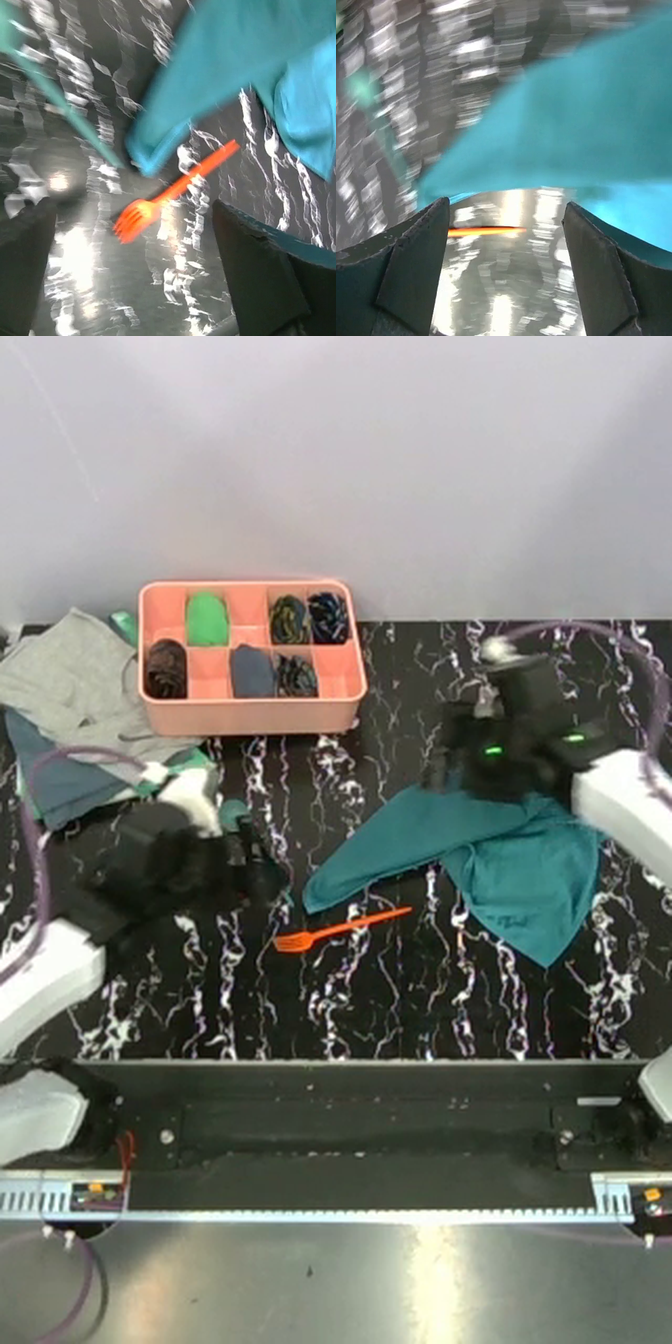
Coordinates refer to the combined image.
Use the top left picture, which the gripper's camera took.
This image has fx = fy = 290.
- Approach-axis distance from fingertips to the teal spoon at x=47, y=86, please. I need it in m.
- About 0.125 m.
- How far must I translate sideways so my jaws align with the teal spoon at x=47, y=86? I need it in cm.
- 7.6 cm left.
